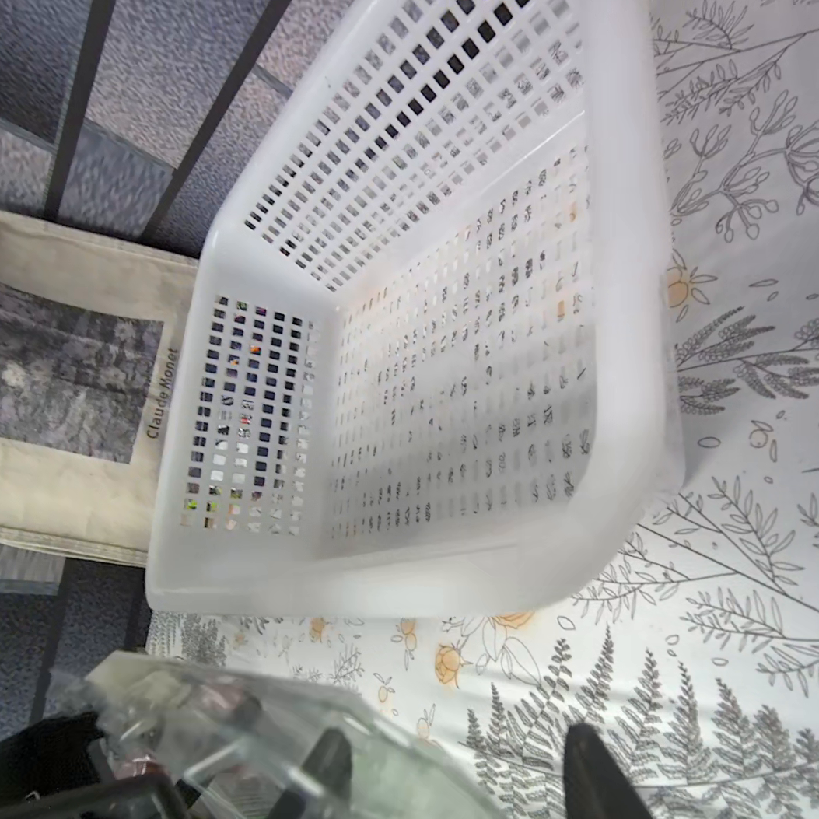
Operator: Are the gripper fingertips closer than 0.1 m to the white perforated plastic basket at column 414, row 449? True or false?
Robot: False
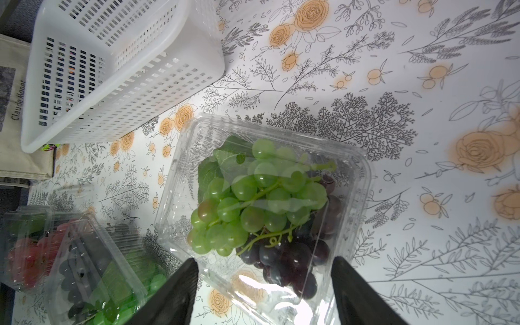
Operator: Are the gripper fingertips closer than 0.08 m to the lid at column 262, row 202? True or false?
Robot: True
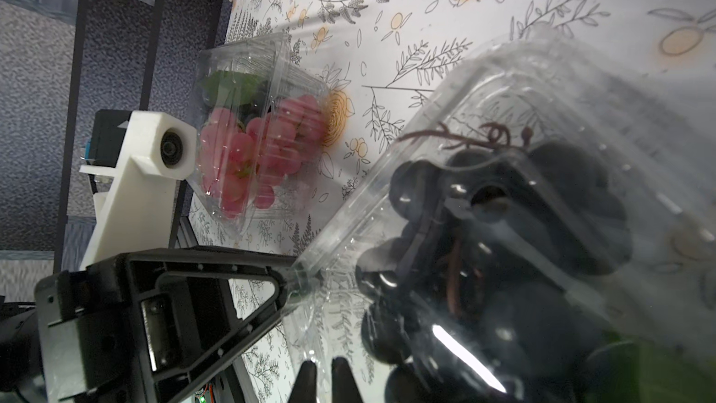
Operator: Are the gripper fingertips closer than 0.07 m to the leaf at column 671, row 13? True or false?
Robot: False
